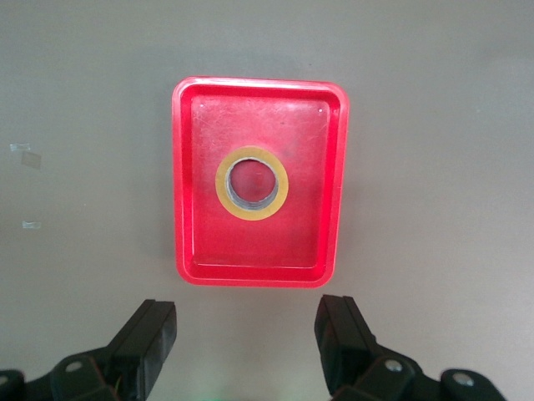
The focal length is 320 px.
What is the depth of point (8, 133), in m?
0.512
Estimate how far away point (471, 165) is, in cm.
53.5
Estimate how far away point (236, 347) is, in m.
0.609
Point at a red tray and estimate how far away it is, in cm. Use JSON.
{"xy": [259, 144], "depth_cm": 52.1}
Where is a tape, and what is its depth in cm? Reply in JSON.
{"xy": [244, 209], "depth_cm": 49.7}
